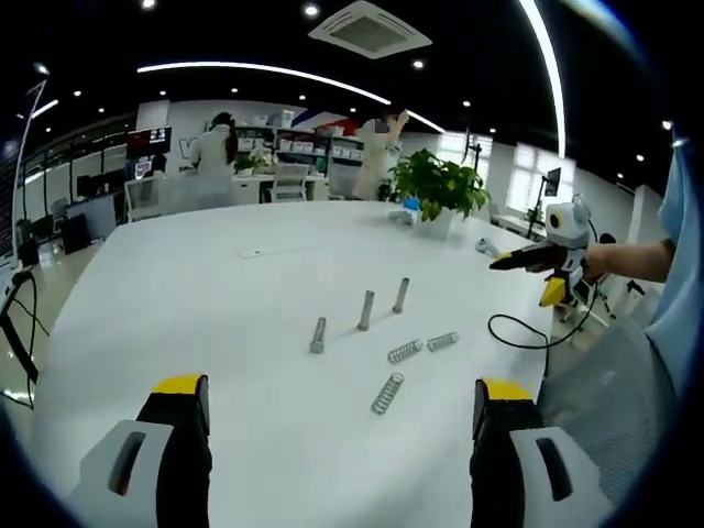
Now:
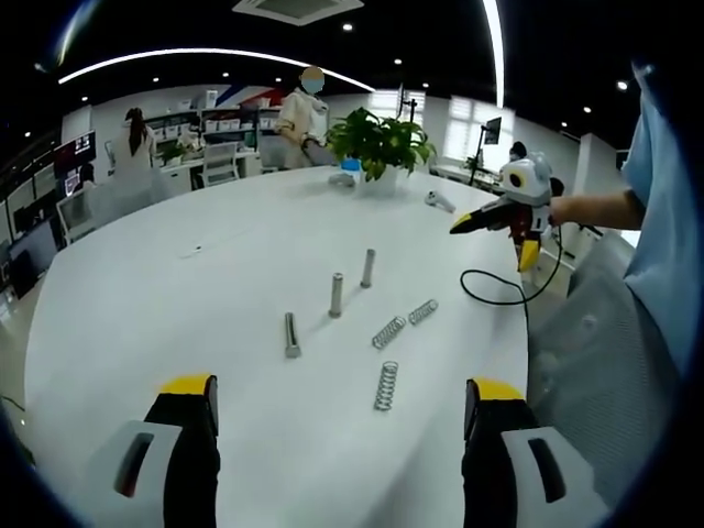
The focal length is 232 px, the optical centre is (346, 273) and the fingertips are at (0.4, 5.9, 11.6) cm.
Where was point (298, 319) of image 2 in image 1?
[328, 325]
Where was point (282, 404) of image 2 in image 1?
[294, 387]
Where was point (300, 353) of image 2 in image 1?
[323, 352]
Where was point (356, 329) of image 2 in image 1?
[377, 343]
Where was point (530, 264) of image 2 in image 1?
[553, 300]
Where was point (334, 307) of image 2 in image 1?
[363, 321]
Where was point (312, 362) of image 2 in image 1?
[332, 363]
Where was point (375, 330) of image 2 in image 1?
[393, 346]
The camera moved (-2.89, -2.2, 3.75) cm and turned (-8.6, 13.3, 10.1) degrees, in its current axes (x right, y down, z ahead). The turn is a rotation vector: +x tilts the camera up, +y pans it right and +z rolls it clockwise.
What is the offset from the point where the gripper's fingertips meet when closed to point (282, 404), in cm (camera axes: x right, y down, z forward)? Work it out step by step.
Match in image 1: (294, 387)
Lens distortion: too large to triangulate
Estimated depth ≈ 17.9 cm
Right of the camera ≈ -5.7 cm
Down from the camera ≈ 11.7 cm
From the fingertips = (right, down, depth) - fingertips = (-5.7, 11.7, 17.9) - (0.4, 5.9, 11.6) = (-6.1, 5.8, 6.3) cm
Would the fingertips close on that exact spot? no
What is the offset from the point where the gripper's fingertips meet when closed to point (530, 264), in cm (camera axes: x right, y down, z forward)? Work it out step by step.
Match in image 1: (553, 300)
Lens distortion: too large to triangulate
Estimated depth ≈ 21.8 cm
Right of the camera ≈ 22.6 cm
Down from the camera ≈ -1.1 cm
From the fingertips = (right, down, depth) - fingertips = (22.6, -1.1, 21.8) - (0.4, 5.9, 11.6) = (22.2, -7.0, 10.2) cm
Would the fingertips close on that exact spot? no
